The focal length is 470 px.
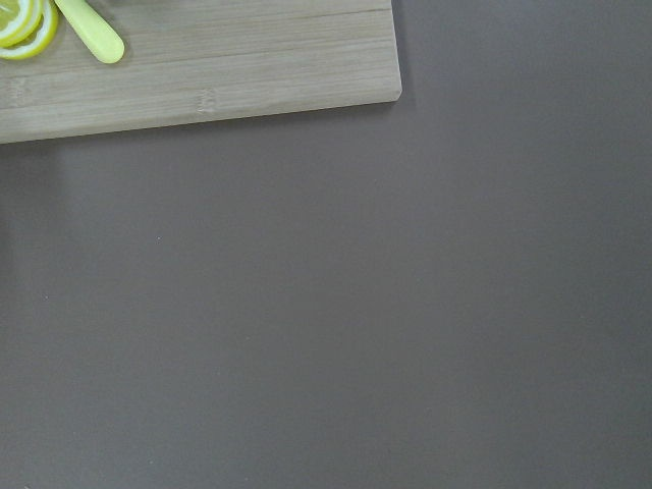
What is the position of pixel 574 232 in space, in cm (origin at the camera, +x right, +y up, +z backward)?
(19.4, 1.1, -37.0)

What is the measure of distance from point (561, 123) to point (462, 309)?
0.545ft

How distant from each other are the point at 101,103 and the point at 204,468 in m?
0.275

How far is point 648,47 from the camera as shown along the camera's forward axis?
1.241 ft

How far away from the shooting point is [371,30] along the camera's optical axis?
1.147 feet

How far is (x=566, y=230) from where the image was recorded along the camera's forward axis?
0.370m

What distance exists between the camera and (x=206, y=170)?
1.167ft

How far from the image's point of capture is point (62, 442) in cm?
34.4

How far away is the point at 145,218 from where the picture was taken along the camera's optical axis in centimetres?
35.2

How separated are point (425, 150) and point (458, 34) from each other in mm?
95

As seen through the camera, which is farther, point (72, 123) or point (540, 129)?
point (540, 129)

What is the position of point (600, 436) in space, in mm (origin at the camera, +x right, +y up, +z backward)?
(214, -148, -368)

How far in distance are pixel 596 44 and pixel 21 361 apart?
1.647 ft

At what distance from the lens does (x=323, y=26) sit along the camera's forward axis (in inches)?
13.68

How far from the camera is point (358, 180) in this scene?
14.24 inches

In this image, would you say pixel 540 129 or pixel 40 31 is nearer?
pixel 40 31

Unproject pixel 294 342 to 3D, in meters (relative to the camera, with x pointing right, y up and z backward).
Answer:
(-0.024, -0.072, -0.356)

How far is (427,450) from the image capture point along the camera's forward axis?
360 mm

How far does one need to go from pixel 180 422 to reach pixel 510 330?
25.8cm

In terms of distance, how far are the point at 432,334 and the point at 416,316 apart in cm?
1.9
